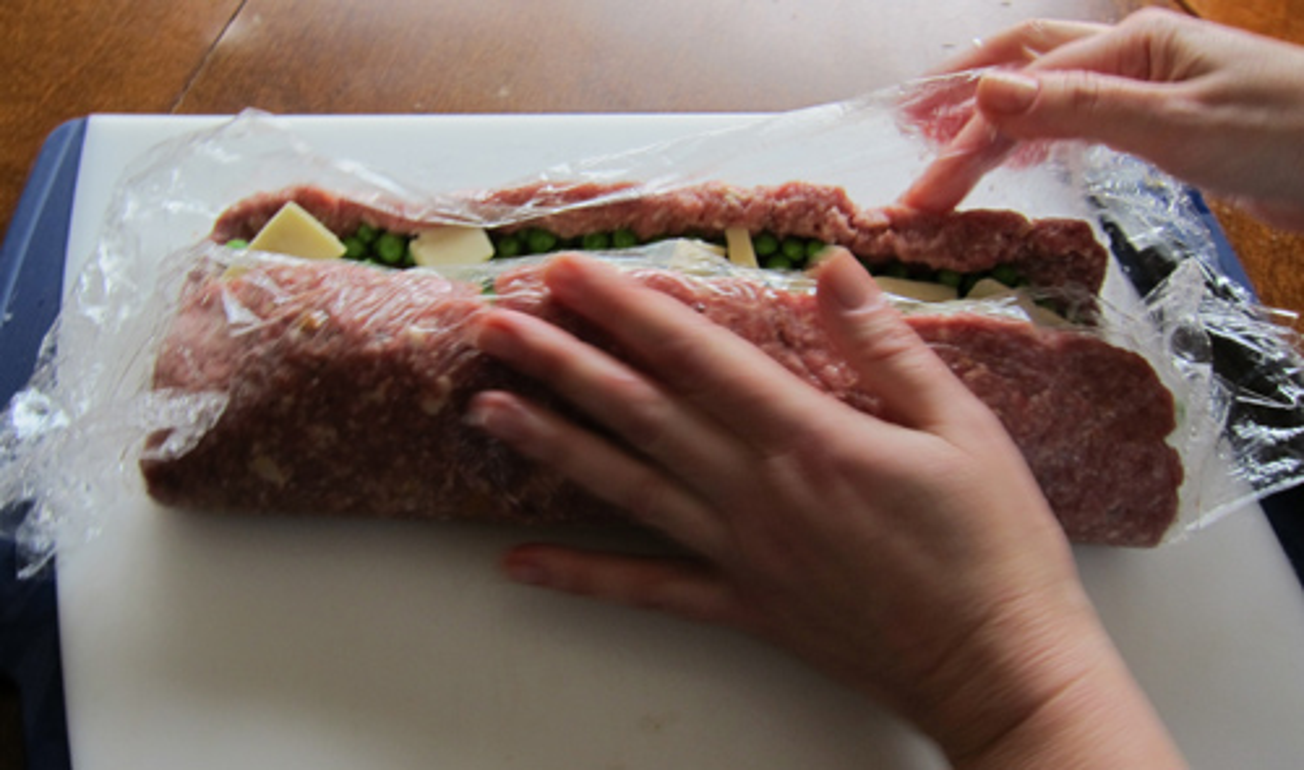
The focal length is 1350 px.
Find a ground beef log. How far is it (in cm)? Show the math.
Location: (415, 371)
Endpoints: (157, 387), (1167, 418)
Apparent size = sqrt((1167 - 157)^2 + (418 - 387)^2) = 1010 px
Actual size ≈ 30.6 cm
Distance from the camera = focal length * actual size / apparent size = 1350 * 30.6 / 1010 = 40.9 cm
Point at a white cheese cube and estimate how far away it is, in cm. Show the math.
Location: (298, 236)
Endpoints: (259, 231), (345, 249)
Apparent size = sqrt((345 - 259)^2 + (249 - 231)^2) = 88 px
Actual size ≈ 2.7 cm
Distance from the camera = focal length * actual size / apparent size = 1350 * 2.7 / 88 = 41.4 cm
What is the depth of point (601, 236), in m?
0.432
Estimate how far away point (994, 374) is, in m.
0.408
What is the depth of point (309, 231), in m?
0.421
